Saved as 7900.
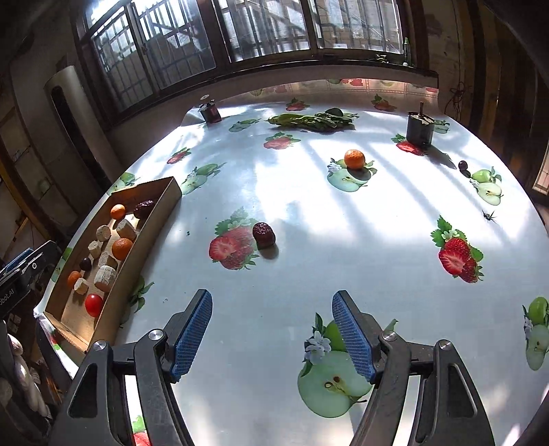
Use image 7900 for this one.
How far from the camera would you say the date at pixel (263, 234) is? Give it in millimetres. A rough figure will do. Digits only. 221
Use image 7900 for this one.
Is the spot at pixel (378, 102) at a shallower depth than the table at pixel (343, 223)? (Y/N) N
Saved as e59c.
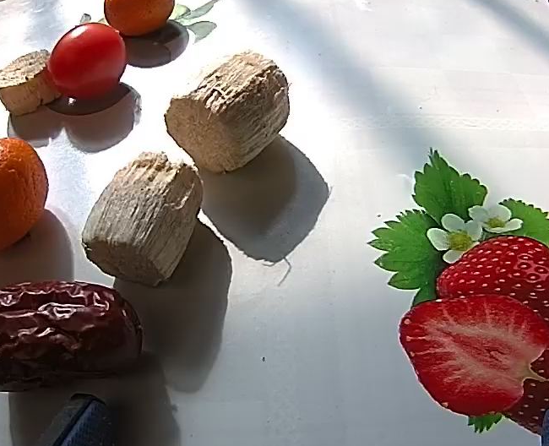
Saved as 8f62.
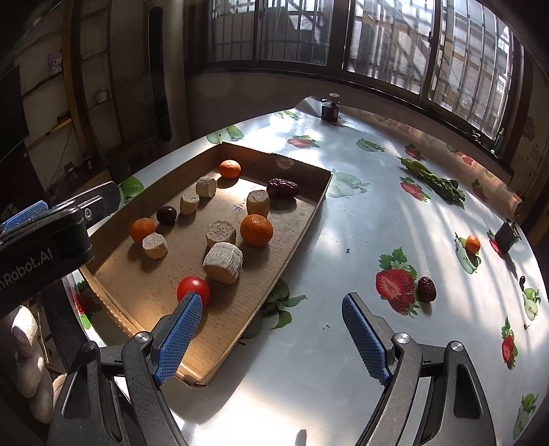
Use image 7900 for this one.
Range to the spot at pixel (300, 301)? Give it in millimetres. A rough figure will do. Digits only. 182
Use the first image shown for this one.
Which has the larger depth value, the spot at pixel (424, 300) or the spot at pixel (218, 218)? spot at pixel (218, 218)
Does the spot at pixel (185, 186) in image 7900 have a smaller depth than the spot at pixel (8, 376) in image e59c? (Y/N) N
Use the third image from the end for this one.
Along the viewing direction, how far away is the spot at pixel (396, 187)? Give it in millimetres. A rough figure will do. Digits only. 252
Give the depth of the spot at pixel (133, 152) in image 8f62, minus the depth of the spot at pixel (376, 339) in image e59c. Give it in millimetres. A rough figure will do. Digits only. 1043
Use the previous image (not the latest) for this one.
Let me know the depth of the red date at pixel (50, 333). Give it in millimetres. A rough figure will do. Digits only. 104
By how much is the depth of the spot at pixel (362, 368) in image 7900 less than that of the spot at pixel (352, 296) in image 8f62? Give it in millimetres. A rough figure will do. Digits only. 38
